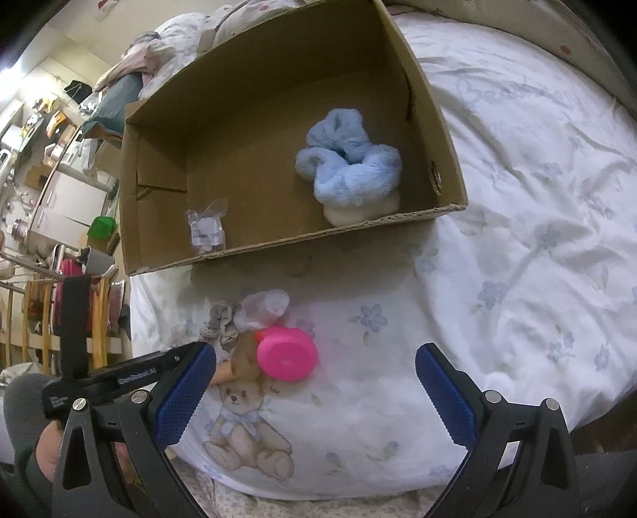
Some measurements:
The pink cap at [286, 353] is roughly 1.8 inches across.
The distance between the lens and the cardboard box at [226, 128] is 9.7 inches.
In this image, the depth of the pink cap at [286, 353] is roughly 6.9 inches.
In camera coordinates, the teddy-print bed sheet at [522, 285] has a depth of 5.6 inches.
